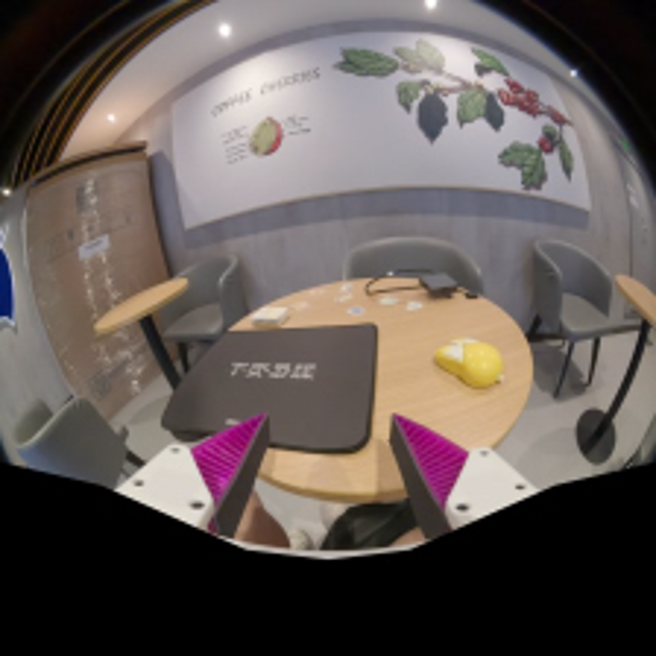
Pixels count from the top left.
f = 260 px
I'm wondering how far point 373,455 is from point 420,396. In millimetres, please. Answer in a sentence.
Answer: Point 420,396 and point 373,455 are 95 millimetres apart.
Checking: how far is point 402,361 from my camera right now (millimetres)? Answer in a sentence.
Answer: Point 402,361 appears at a camera distance of 339 millimetres.
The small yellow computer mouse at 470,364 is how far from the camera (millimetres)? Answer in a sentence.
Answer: In camera coordinates, the small yellow computer mouse at 470,364 has a depth of 266 millimetres.
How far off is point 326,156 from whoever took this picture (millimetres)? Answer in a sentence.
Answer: The camera is separated from point 326,156 by 1195 millimetres.
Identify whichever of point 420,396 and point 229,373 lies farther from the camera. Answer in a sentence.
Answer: Comparing point 229,373 and point 420,396, the more distant object is point 229,373.
